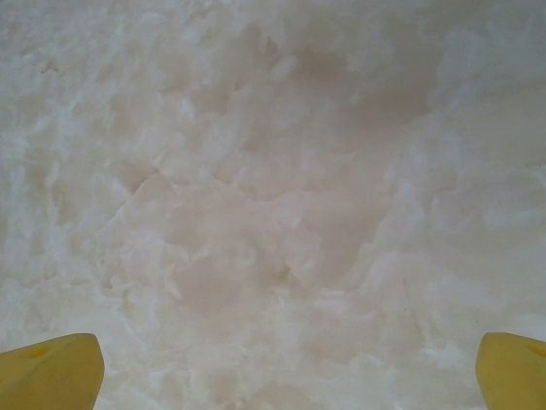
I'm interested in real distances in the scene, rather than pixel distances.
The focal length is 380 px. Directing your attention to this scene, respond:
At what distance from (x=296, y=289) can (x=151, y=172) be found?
0.478 ft

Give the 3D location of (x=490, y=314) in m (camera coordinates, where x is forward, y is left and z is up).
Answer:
(0.176, -0.103, -0.052)

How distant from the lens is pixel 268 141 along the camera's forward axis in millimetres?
245

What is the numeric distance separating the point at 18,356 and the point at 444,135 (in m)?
0.194

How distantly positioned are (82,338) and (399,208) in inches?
6.35

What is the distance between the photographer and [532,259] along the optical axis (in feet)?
0.557

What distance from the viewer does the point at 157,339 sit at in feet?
0.892

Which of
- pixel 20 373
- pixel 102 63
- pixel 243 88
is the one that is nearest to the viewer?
pixel 20 373

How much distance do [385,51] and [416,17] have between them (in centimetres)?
2.4

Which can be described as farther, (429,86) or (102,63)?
(102,63)

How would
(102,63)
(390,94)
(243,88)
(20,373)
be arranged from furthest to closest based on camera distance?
1. (102,63)
2. (243,88)
3. (390,94)
4. (20,373)

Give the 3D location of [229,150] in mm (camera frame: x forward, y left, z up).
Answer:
(259, 29, 37)

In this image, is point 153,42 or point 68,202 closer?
point 153,42

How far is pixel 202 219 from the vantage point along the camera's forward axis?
26.4 centimetres

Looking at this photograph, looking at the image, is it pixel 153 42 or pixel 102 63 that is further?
pixel 102 63

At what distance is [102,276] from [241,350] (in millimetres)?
138

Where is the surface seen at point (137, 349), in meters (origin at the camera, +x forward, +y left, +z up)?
(0.280, 0.099, -0.105)

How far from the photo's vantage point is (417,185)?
7.80 inches

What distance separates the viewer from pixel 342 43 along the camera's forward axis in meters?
0.227

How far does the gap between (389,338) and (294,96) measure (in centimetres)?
15.1

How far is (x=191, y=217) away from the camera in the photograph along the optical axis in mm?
269

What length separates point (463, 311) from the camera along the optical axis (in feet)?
0.595

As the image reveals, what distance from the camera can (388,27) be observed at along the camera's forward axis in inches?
8.45
